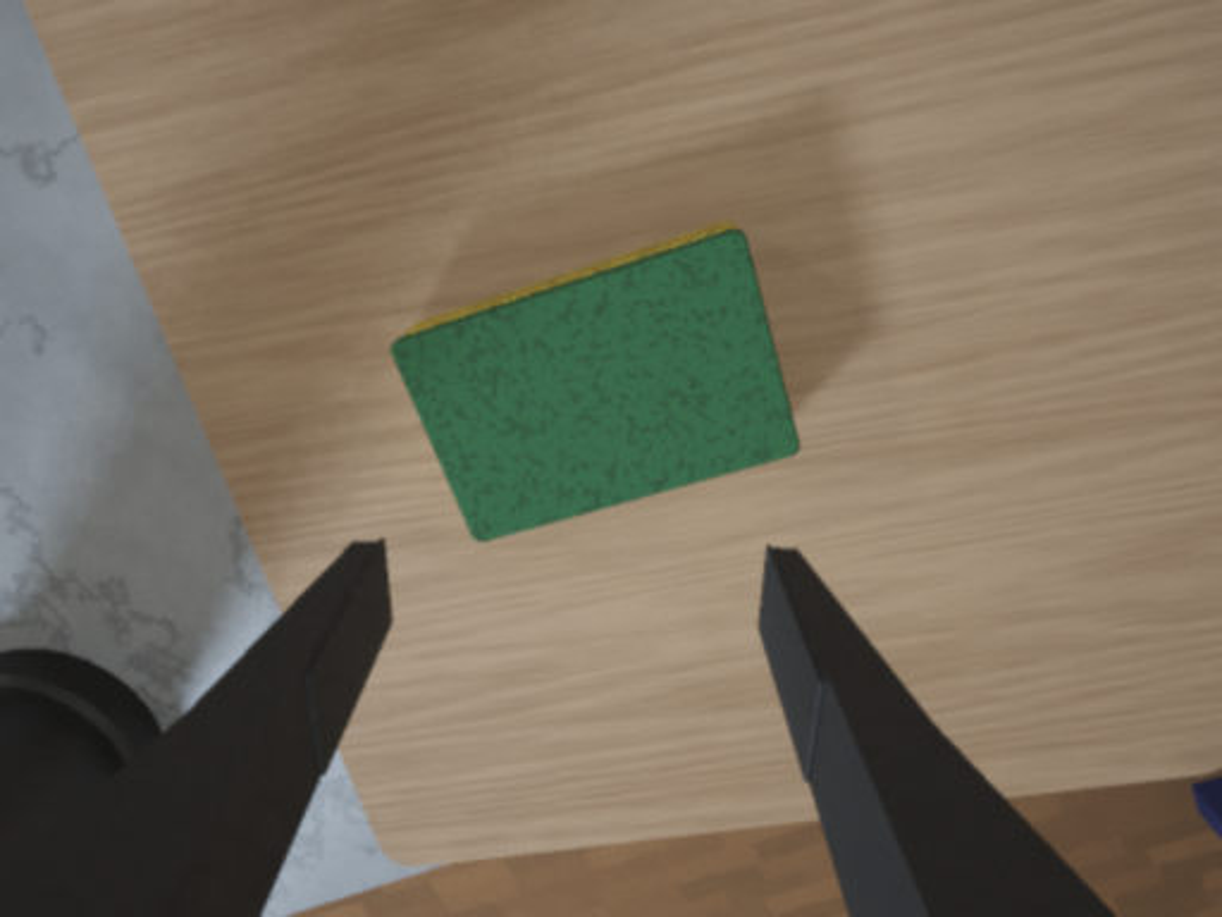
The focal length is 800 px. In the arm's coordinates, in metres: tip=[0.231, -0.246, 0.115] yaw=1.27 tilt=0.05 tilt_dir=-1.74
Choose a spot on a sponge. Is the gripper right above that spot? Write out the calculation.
Sponge: at (602, 385)
Spot straight below the gripper: (605, 396)
Offset right in the image ~ -0.001 m
Offset up in the image ~ 0.003 m
Image right, in the arm's axes = (cos(yaw), sin(yaw)) = (cos(1.27), sin(1.27)) = (0.296, 0.955)
Image up, in the arm's axes = (-sin(yaw), cos(yaw)) = (-0.955, 0.296)
Move = offset right * image right + offset up * image up = -0.001 * (0.296, 0.955) + 0.003 * (-0.955, 0.296) = (-0.003, 0.000) m
New position = tip + move = (0.231, -0.246) + (-0.003, 0.000) = (0.228, -0.246) m
Length of the move = sqrt((-0.003)**2 + 0.000**2) = 0.003 m
Lined up (within 0.02 m)? 0.003 < 0.02, so yes
